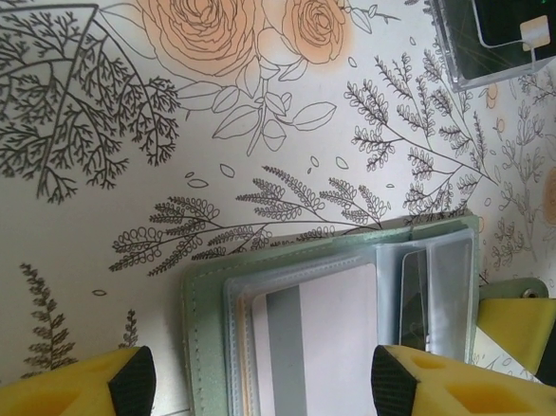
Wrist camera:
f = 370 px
Which way must you shift to be aligned with the sage-green card holder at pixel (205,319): left or right?
Answer:
Left.
Along the approach axis only, how far from the fingertips to the sage-green card holder?
Answer:
The sage-green card holder: 1.9 cm.
